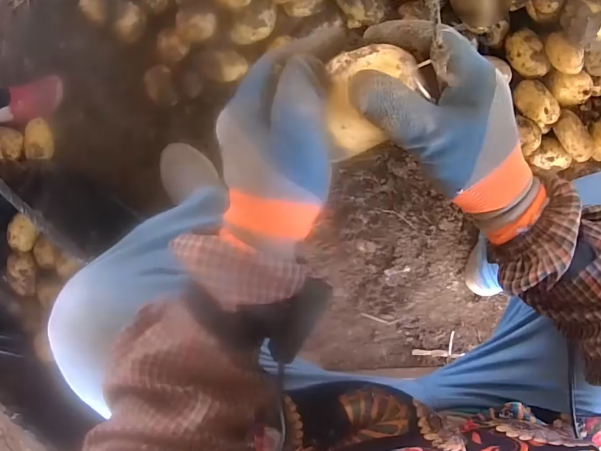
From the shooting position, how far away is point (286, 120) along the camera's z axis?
252mm

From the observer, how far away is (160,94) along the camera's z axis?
78.7 centimetres

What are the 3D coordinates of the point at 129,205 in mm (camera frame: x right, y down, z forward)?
(-325, -41, 792)

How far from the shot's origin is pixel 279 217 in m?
0.27

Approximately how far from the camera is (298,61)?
251mm

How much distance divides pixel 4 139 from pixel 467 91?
93.8 centimetres

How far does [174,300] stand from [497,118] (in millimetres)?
258

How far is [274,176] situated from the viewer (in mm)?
260

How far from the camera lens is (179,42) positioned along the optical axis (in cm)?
74.4

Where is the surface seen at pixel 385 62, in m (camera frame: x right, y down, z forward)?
(0.050, -0.099, 0.248)

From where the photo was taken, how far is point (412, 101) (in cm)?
23.5

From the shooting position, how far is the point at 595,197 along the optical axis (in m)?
0.32

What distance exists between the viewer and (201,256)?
264mm

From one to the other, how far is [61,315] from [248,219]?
0.23 m

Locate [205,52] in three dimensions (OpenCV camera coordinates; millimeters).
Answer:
(-176, -315, 745)
